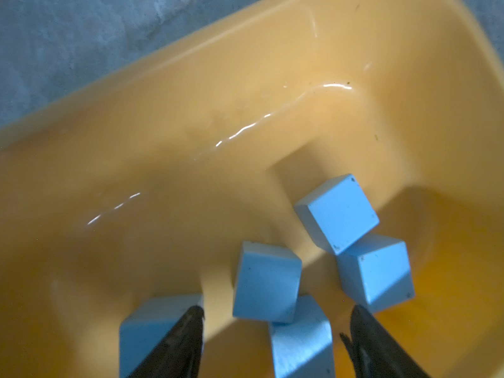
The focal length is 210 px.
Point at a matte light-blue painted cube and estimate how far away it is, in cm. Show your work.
Location: (268, 276)
Endpoints: (236, 278), (298, 288)
Apparent size = sqrt((298 - 236)^2 + (288 - 278)^2) = 63 px
Actual size: about 3.2 cm
Distance from the camera = focal length * actual size / apparent size = 210 * 3.2 / 63 = 10.7 cm
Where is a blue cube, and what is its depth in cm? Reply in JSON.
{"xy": [146, 326], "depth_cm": 9.8}
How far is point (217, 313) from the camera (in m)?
0.128
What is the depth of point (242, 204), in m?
0.133
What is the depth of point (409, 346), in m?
0.108
